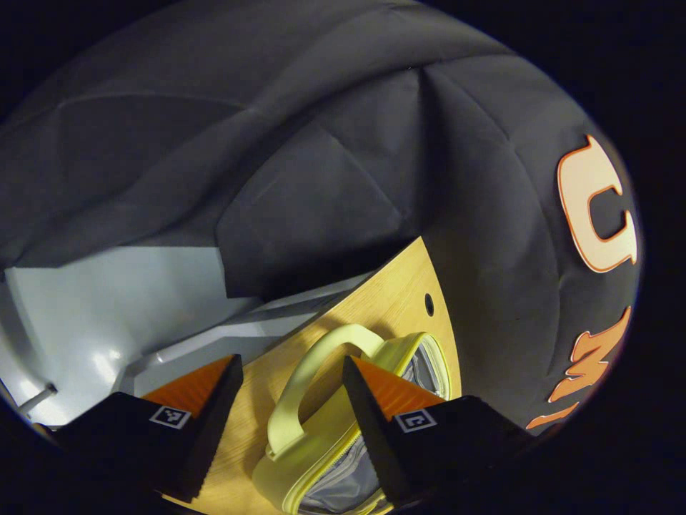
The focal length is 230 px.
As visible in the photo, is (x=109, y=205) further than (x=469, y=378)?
No

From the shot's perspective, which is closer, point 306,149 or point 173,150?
point 173,150

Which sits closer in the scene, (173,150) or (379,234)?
(173,150)

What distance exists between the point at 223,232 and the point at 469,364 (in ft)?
3.425

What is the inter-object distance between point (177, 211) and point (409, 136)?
2.288ft

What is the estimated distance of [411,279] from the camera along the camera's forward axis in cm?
46.6

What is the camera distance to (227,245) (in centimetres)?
78.7

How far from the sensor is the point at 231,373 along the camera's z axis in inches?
4.00

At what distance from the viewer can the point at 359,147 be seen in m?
0.526

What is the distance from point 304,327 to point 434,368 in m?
0.233

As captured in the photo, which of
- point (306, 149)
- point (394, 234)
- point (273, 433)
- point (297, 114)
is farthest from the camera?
point (394, 234)

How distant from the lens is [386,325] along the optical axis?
0.319 m

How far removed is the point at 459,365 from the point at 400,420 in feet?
2.640

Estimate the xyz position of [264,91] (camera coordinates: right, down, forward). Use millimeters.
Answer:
(-127, -362, 309)

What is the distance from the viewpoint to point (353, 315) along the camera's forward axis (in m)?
0.261

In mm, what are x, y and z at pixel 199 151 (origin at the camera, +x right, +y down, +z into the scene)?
(-313, -281, 394)

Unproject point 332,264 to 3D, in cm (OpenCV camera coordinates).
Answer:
(-3.4, 2.6, 77.2)

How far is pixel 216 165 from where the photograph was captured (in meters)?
0.469

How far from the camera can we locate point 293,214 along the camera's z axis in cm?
67.0

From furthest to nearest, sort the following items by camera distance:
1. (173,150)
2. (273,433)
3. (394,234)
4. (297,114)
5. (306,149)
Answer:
(394,234), (306,149), (297,114), (173,150), (273,433)

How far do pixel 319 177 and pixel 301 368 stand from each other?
0.569 metres

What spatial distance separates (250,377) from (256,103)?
500mm

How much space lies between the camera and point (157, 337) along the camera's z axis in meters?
0.556
